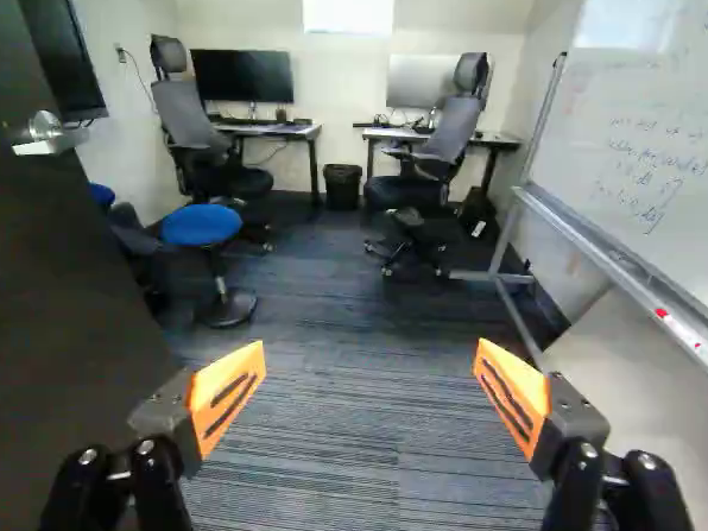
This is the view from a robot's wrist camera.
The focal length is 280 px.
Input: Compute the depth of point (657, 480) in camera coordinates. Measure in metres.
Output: 0.08
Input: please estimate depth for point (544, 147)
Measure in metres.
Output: 1.33
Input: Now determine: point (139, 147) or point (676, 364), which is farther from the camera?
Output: point (139, 147)
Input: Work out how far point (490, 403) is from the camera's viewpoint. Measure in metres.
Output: 1.13
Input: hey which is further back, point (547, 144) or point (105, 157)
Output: point (105, 157)
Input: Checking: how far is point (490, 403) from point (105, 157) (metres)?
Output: 2.65
